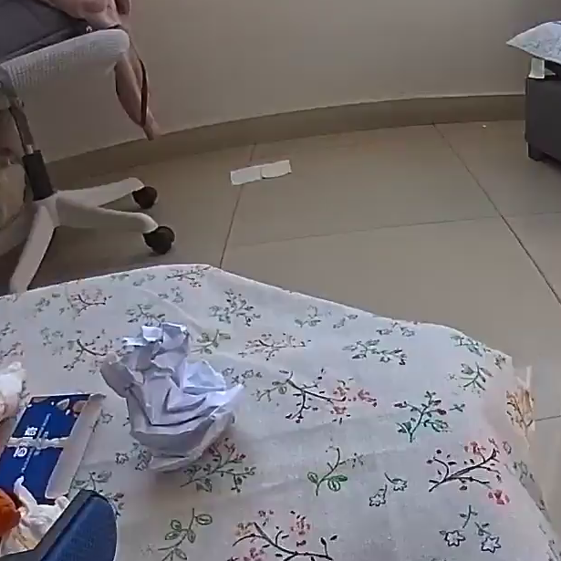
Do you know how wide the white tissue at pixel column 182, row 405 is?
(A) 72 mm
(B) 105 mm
(A) 72 mm
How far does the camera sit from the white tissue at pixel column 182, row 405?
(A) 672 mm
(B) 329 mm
(B) 329 mm
